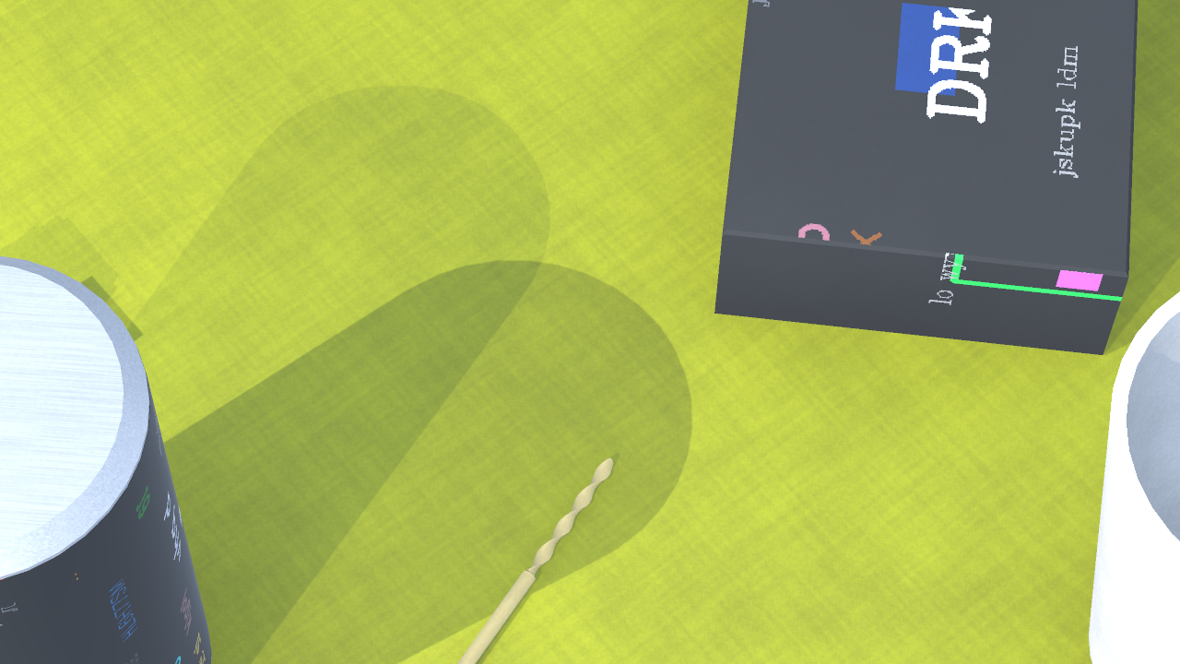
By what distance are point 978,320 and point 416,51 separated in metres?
0.150

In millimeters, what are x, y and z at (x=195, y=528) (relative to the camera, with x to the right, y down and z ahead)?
(-86, 43, 651)

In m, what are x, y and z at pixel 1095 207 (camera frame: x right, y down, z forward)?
(0.110, -0.027, 0.652)

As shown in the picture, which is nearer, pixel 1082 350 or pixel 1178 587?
pixel 1178 587

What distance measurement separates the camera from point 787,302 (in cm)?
67.0

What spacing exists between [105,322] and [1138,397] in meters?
0.197

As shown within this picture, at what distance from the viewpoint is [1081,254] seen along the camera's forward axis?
0.646m

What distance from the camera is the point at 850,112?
2.174ft

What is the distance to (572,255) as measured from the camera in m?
0.686

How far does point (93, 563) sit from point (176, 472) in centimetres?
12.8

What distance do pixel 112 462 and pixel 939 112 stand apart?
225 mm

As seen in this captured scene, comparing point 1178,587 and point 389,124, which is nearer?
point 1178,587

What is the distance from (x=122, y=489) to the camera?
524 millimetres

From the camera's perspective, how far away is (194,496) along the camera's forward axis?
2.147 ft

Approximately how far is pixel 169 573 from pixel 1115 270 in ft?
0.705

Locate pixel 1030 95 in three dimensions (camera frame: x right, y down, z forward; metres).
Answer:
(0.098, -0.053, 0.666)

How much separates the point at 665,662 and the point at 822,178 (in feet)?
0.363

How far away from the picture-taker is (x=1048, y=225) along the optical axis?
64.9 cm

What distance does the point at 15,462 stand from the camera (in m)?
0.522

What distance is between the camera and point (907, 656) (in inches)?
25.12

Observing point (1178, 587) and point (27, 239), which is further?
point (27, 239)
